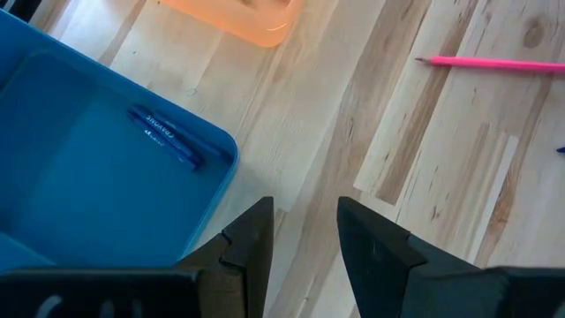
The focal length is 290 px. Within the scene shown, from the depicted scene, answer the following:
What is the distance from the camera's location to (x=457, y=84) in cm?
28.5

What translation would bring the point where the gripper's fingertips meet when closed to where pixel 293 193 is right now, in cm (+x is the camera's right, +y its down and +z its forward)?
(-0.2, 1.1, 16.0)

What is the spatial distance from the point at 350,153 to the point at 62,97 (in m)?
0.29

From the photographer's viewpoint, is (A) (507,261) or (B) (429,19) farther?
(B) (429,19)

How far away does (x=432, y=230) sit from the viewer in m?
0.27

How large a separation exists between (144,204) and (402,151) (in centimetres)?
25.0

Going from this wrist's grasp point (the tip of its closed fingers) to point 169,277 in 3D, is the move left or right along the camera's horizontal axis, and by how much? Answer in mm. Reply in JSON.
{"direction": "left", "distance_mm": 24}

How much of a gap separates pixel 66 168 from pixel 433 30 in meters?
0.39

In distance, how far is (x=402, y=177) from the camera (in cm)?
27.3

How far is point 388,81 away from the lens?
28.5 cm

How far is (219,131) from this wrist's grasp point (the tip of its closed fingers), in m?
0.13

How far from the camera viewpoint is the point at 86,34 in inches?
11.26

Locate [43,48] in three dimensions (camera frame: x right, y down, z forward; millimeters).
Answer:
(-236, -111, 277)

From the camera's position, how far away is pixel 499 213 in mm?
270

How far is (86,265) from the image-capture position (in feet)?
0.86

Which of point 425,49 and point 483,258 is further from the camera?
point 425,49

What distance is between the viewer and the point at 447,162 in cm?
27.6

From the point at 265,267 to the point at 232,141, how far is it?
136 millimetres

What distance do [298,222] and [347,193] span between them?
0.05 meters

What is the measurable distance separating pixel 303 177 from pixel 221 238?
202 millimetres

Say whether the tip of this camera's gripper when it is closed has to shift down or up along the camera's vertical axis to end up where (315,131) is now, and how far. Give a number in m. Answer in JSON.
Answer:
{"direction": "up", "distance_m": 0.049}

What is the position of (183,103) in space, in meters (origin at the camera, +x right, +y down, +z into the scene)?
(-0.099, -0.057, 0.279)

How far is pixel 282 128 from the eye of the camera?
0.909 ft

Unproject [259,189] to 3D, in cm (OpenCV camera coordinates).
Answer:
(-2.4, 2.6, 27.0)
